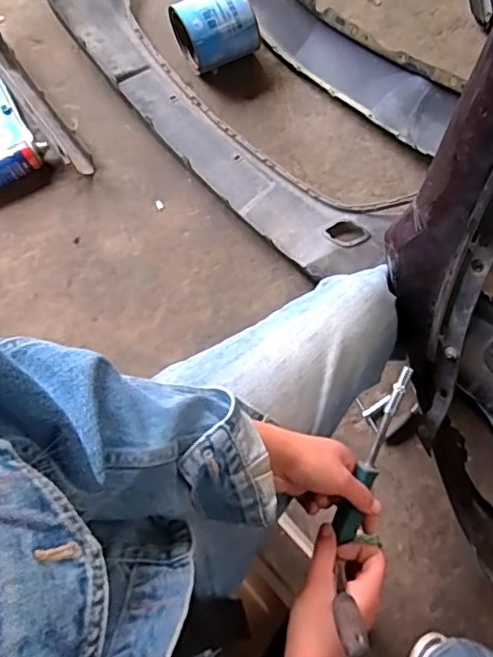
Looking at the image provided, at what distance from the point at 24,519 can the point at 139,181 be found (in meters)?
1.043

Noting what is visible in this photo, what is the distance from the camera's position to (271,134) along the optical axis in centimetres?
123.0

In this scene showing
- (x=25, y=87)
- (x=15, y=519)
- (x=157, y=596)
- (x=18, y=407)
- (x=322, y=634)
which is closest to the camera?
(x=15, y=519)

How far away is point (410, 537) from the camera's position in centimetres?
99.3

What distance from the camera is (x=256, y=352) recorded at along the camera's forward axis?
584 mm

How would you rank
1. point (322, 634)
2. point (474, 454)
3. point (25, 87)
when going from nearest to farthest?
point (322, 634) < point (474, 454) < point (25, 87)

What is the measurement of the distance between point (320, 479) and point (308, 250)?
678mm

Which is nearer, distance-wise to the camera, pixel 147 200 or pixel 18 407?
pixel 18 407

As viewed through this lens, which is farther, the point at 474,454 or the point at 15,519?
the point at 474,454

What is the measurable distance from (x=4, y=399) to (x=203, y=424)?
0.180 meters

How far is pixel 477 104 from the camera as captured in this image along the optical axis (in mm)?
539

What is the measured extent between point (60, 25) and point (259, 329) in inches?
43.59

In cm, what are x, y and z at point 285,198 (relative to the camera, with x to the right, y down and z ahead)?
(8.3, -27.7, 117.3)

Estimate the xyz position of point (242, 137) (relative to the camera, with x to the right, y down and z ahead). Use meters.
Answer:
(-0.008, -0.424, 1.223)

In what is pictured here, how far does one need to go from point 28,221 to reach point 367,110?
76.3cm

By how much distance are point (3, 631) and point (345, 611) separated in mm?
314

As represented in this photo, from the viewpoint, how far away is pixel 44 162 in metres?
1.229

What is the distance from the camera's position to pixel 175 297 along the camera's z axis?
3.769 ft

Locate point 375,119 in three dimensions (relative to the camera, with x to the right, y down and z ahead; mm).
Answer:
(286, -466, 1198)

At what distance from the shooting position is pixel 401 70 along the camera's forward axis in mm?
1151

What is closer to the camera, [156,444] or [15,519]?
[15,519]

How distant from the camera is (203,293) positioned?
3.771 feet

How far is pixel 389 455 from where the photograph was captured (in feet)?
3.388
